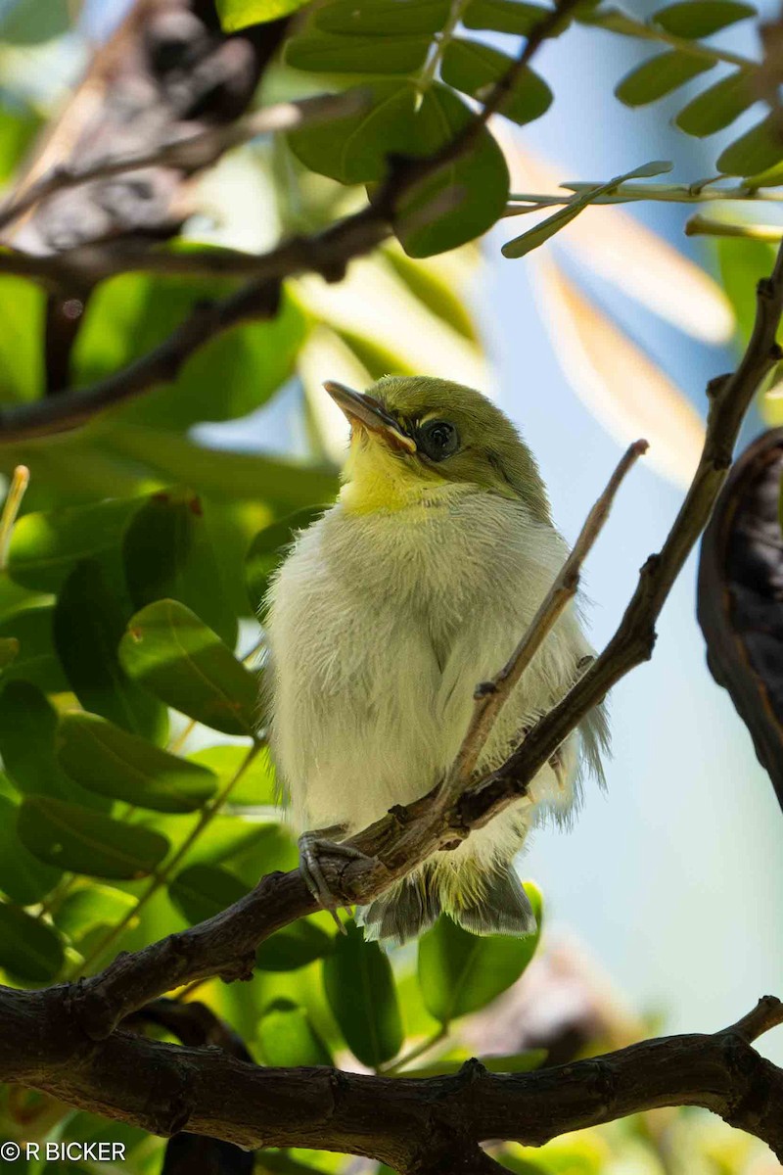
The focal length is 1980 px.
the small bird seen at (420, 648) breadth (centimetres) ... 5.1
the thin twig seen at (534, 634) long side (centimetres) ... 5.1
